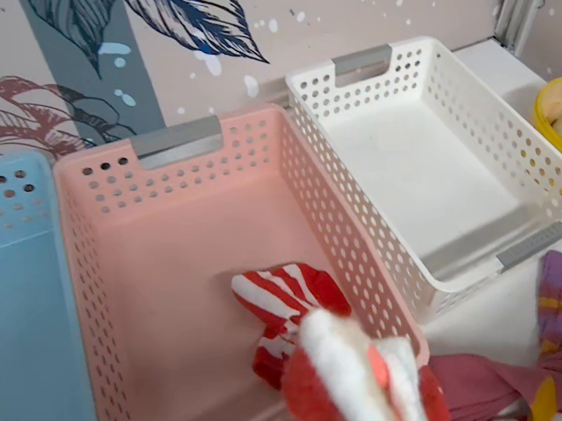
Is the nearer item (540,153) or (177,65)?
(540,153)

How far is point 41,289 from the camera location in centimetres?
46.3

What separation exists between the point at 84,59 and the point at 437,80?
39.8 cm

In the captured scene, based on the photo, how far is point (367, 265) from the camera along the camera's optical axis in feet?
1.245

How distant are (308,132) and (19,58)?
0.276 meters

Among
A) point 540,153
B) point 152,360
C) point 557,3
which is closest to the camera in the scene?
point 152,360

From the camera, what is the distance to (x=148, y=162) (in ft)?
1.550

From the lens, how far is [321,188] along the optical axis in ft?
1.414

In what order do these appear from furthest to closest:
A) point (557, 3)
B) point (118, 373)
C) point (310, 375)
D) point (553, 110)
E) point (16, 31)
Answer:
point (557, 3) → point (553, 110) → point (16, 31) → point (118, 373) → point (310, 375)

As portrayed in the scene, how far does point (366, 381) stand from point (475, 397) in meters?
0.322

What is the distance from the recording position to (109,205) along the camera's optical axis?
0.486m

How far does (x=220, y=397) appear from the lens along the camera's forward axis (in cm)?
39.1

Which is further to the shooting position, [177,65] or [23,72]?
[177,65]

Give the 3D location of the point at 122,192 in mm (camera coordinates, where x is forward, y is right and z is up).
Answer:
(484, -144, 17)

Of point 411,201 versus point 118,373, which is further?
point 411,201

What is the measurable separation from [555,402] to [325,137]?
0.979 ft

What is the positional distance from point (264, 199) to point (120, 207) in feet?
0.449

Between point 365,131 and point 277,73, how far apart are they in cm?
14.3

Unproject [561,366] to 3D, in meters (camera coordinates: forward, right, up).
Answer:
(0.358, 0.239, -0.125)

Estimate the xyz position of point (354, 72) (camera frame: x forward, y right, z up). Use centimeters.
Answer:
(54.5, 9.1, 15.5)

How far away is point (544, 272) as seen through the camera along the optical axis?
433 mm

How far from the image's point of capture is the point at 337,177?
44.8 cm

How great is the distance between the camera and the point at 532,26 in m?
0.706
